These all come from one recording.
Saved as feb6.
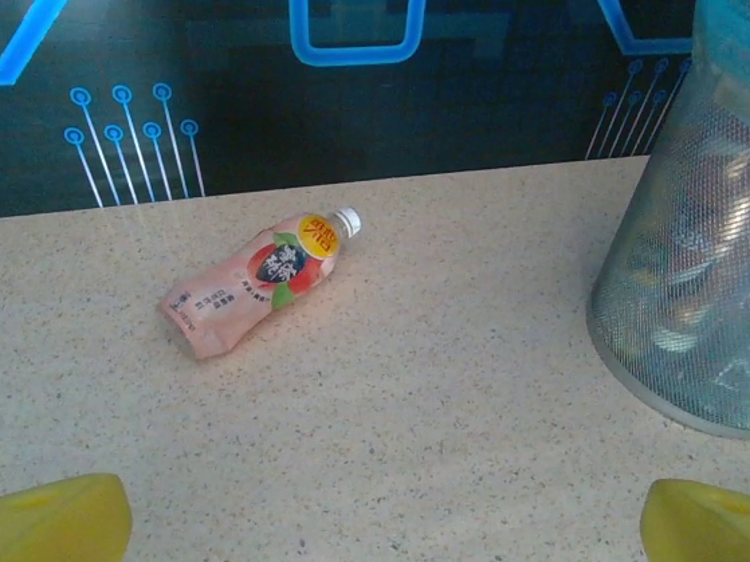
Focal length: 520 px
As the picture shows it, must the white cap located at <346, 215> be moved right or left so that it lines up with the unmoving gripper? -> right
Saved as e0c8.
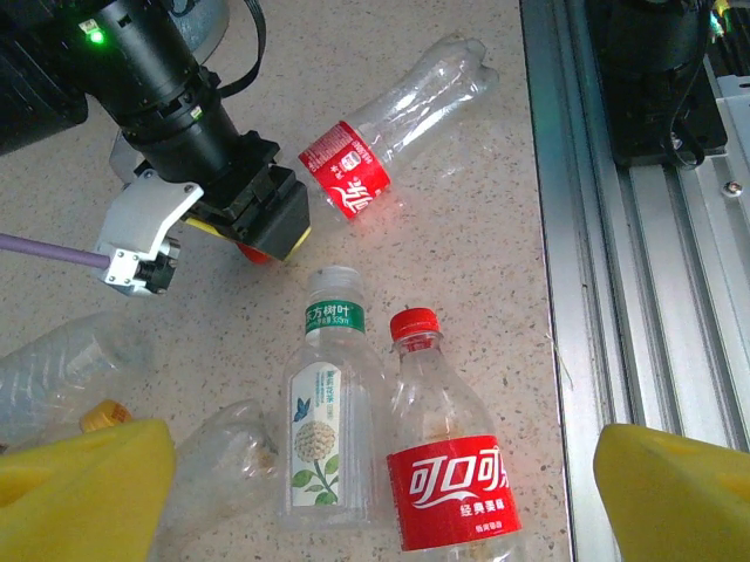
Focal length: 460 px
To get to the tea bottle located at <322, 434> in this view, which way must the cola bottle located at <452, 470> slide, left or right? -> left
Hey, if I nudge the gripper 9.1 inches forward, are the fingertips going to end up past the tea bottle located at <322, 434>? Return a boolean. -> true
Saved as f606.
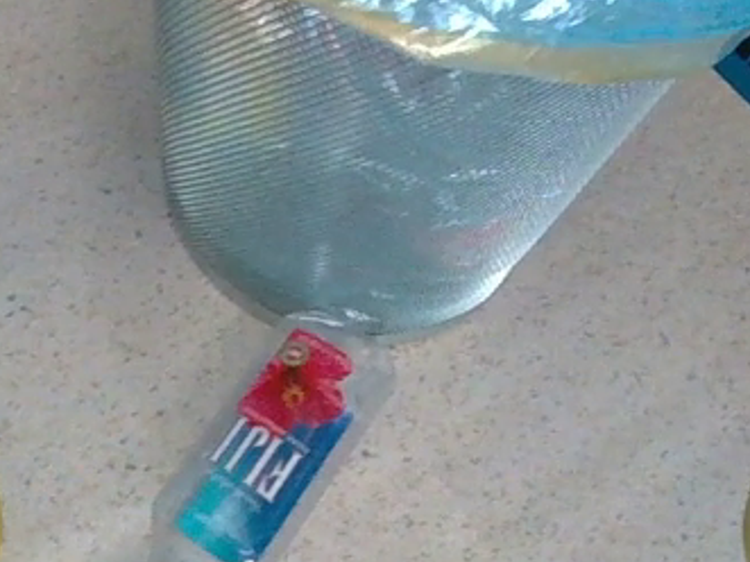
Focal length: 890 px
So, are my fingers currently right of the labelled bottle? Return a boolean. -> true
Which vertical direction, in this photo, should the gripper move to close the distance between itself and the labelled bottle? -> down
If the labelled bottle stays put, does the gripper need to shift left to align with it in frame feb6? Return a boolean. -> true
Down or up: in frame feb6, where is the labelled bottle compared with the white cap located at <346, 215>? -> down
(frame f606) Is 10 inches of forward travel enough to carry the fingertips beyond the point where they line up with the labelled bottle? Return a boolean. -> true
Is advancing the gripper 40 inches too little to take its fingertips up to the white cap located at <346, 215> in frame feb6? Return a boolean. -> false
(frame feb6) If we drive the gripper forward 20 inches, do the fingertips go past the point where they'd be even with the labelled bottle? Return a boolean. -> true
